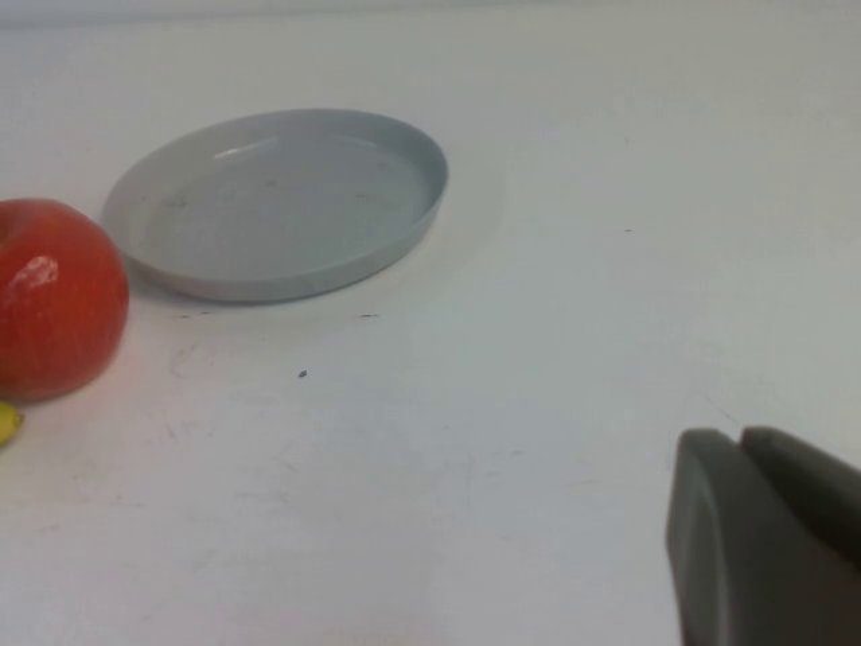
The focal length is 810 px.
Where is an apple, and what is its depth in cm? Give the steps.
Pixel: (63, 283)
Endpoints: (64, 205), (64, 392)
Span in the image = 392 − 205 = 187 px
True span ≈ 7.8 cm
Distance = focal length × true span ÷ span in the image = 810 × 7.8 ÷ 187 = 33.8 cm
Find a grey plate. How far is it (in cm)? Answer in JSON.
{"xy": [279, 205], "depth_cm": 45.2}
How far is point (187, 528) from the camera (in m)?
0.28
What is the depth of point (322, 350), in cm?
35.7
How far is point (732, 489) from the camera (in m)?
0.10
